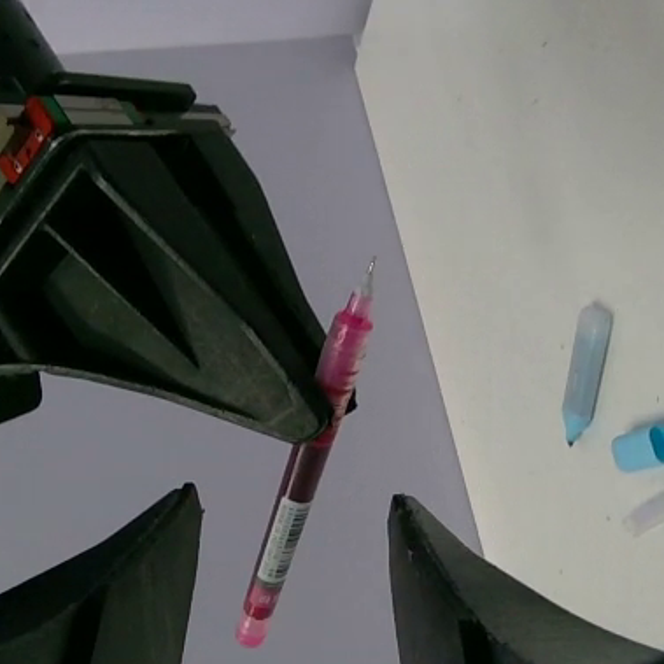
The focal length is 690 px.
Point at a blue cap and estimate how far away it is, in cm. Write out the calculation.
Pixel: (645, 447)
Opposite edges: (643, 426), (653, 467)
Size in the image = sqrt((653 - 643)^2 + (467 - 426)^2) = 42 px
Real size: about 2.4 cm
Distance from the camera = focal length * real size / size in the image = 690 * 2.4 / 42 = 39.4 cm
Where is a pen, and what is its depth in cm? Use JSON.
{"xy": [342, 358], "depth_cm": 15.7}
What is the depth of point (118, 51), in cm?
77.0
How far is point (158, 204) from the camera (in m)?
0.150
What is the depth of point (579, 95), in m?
0.422
